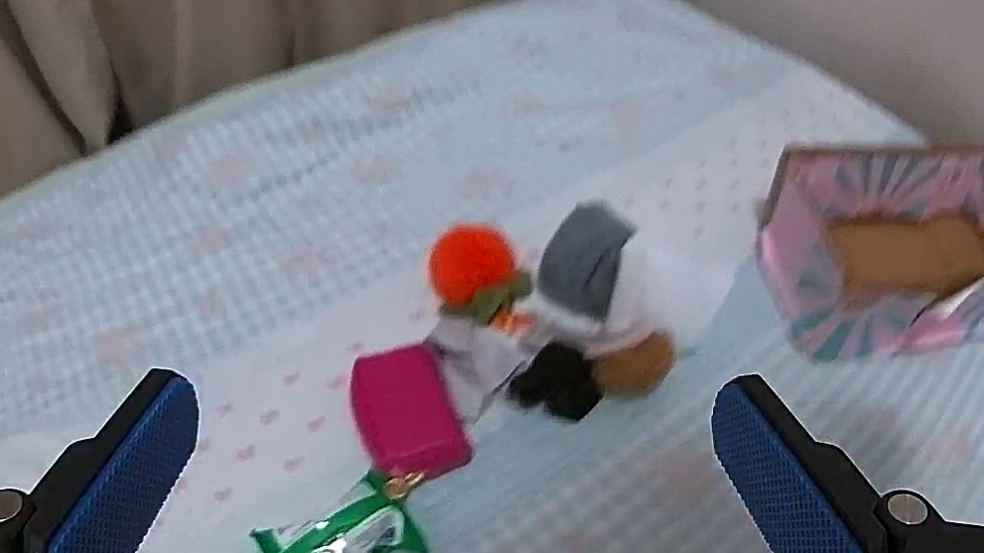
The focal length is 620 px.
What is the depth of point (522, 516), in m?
0.389
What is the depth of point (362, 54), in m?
0.811
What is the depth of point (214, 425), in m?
0.447
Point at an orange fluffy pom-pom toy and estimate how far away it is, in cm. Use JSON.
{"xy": [471, 255], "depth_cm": 51.5}
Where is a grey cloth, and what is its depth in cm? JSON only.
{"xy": [582, 255], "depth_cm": 50.0}
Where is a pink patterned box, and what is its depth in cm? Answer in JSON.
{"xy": [956, 215], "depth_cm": 52.7}
